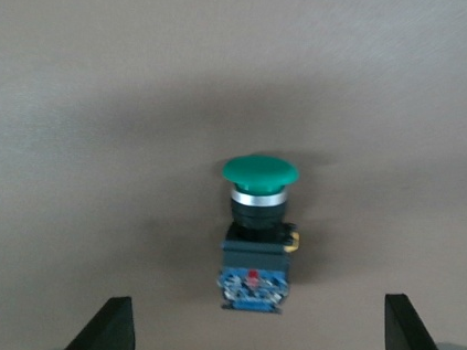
**Report the longest visible dimension of the green-capped button.
A) 9mm
B) 37mm
C) 18mm**
B

**What's the depth to the green-capped button?
A) 215mm
B) 134mm**
A

